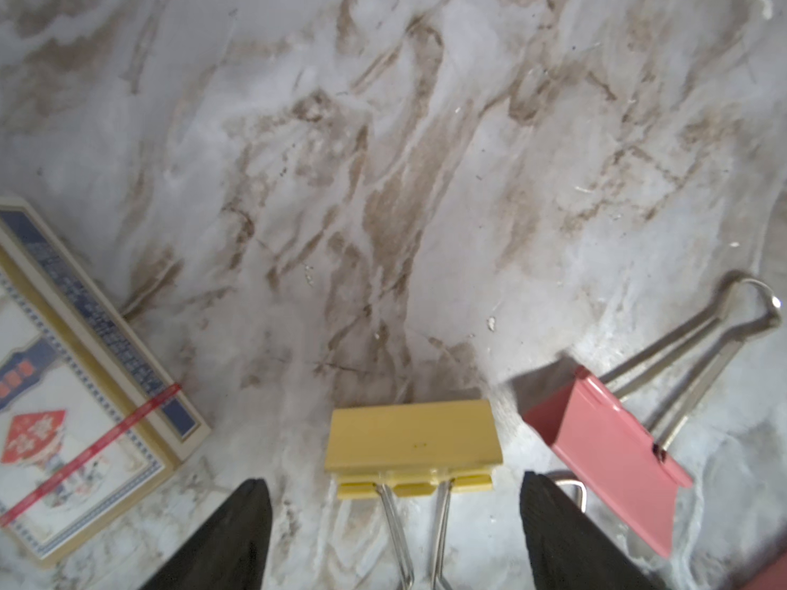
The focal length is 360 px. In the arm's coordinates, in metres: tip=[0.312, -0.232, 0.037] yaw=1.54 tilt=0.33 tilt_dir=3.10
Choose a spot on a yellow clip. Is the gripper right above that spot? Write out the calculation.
Yellow clip: at (411, 438)
Going straight down, the gripper lands at: (396, 478)
Gap right in the picture ≈ 0.004 m
Gap up in the picture ≈ 0.010 m
Picture right, in the arm's axes = (cos(yaw), sin(yaw)) = (cos(1.54), sin(1.54)) = (0.031, 1.000)
Picture up, in the arm's axes = (-sin(yaw), cos(yaw)) = (-1.000, 0.031)
Move = gap right × picture right + gap up × picture up = 0.004 × (0.031, 1.000) + 0.010 × (-1.000, 0.031) = (-0.010, 0.004) m
New position = tip + move = (0.312, -0.232) + (-0.010, 0.004) = (0.302, -0.228) m
Distance to move = √((-0.010)² + 0.004²) = 0.011 m
Lined up (within 0.02 m)? 0.011 < 0.02, so yes
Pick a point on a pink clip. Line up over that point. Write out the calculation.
Pink clip: at (609, 440)
Going straight down, the gripper lands at: (396, 478)
Gap right in the picture ≈ 0.062 m
Gap up in the picture ≈ 0.009 m
Picture right, in the arm's axes = (cos(yaw), sin(yaw)) = (cos(1.54), sin(1.54)) = (0.031, 1.000)
Picture up, in the arm's axes = (-sin(yaw), cos(yaw)) = (-1.000, 0.031)
Move = gap right × picture right + gap up × picture up = 0.062 × (0.031, 1.000) + 0.009 × (-1.000, 0.031) = (-0.007, 0.062) m
New position = tip + move = (0.312, -0.232) + (-0.007, 0.062) = (0.305, -0.170) m
Distance to move = √((-0.007)² + 0.062²) = 0.062 m
Lined up before the move (within 0.02 m)? 0.062 ≥ 0.02, so no
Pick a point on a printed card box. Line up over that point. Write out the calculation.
Printed card box: at (21, 369)
Going straight down, the gripper lands at: (396, 478)
Gap right in the picture ≈ -0.103 m
Gap up in the picture ≈ 0.031 m
Picture right, in the arm's axes = (cos(yaw), sin(yaw)) = (cos(1.54), sin(1.54)) = (0.031, 1.000)
Picture up, in the arm's axes = (-sin(yaw), cos(yaw)) = (-1.000, 0.031)
Move = gap right × picture right + gap up × picture up = -0.103 × (0.031, 1.000) + 0.031 × (-1.000, 0.031) = (-0.034, -0.102) m
New position = tip + move = (0.312, -0.232) + (-0.034, -0.102) = (0.278, -0.334) m
Distance to move = √((-0.034)² + (-0.102)²) = 0.108 m
Lined up before the move (within 0.02 m)? 0.108 ≥ 0.02, so no
